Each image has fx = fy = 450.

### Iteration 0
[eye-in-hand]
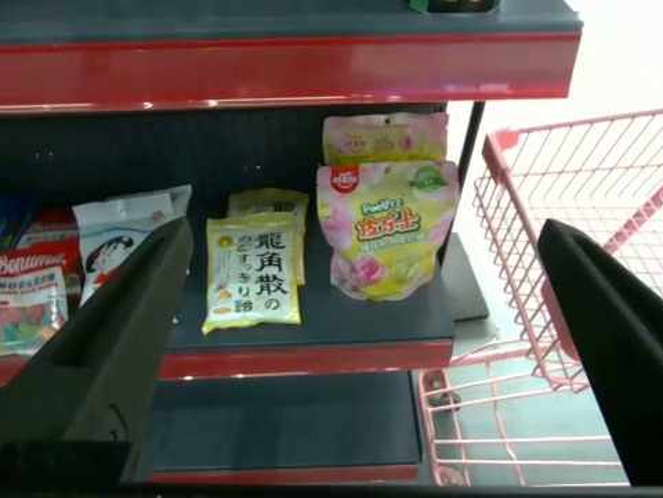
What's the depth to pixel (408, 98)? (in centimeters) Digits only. 28.8

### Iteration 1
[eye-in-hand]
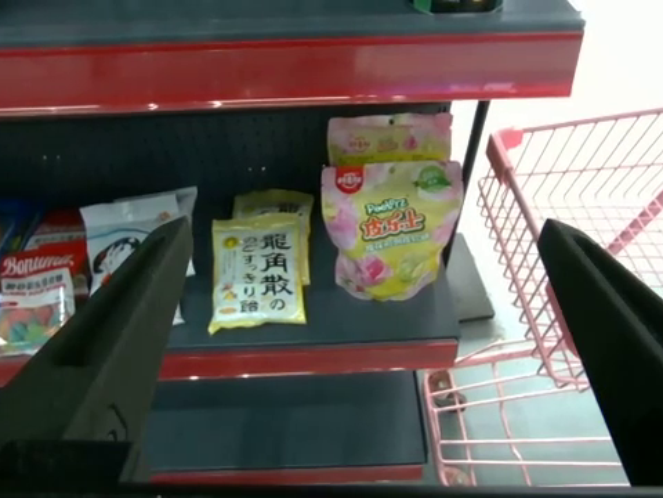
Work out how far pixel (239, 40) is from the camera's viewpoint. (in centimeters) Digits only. 27.0
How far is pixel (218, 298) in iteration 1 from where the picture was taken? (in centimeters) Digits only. 62.0
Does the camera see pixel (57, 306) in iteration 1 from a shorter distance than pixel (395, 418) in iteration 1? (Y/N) Y.
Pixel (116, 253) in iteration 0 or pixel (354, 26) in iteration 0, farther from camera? pixel (116, 253) in iteration 0
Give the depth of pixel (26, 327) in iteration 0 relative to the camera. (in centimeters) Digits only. 59.2
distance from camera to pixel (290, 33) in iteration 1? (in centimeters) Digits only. 27.1
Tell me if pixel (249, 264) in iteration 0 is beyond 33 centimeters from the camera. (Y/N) Y.
